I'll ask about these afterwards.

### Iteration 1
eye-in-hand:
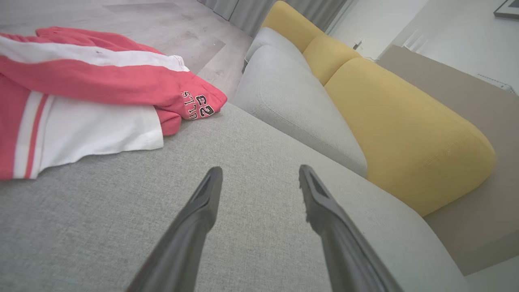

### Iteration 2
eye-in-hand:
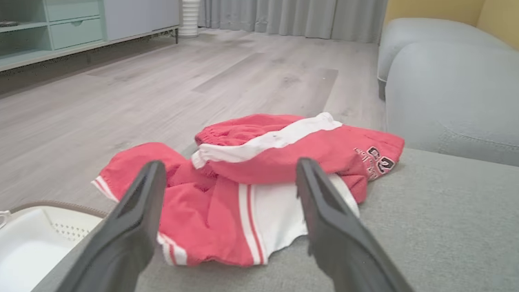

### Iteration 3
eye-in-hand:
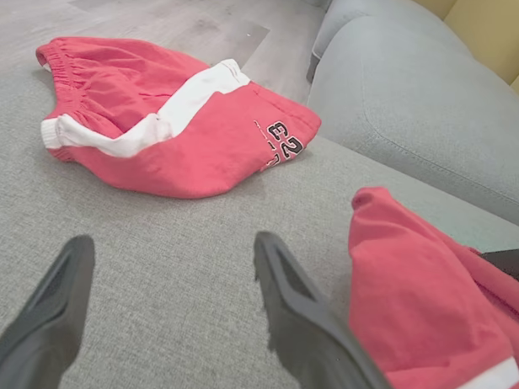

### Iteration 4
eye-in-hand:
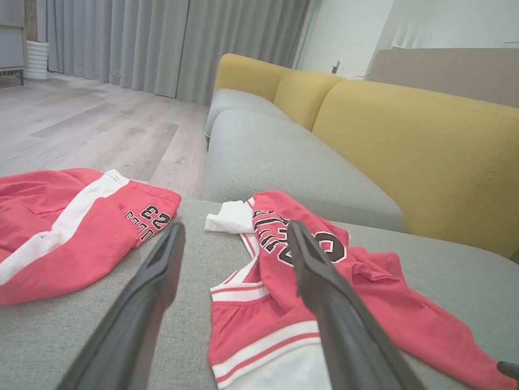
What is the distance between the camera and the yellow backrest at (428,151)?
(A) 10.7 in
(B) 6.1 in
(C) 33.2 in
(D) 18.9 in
C
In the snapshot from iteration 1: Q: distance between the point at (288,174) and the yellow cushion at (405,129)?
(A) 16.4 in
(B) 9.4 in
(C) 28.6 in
C
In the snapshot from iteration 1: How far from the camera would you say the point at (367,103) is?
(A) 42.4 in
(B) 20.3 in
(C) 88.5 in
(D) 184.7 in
A
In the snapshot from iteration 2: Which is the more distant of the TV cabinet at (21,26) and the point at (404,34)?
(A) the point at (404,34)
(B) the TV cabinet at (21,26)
A
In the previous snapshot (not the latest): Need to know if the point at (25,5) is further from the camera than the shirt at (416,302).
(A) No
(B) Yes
B
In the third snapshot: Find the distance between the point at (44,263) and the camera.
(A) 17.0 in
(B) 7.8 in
B
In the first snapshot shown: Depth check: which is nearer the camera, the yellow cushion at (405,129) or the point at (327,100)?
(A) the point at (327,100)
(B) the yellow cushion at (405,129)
B
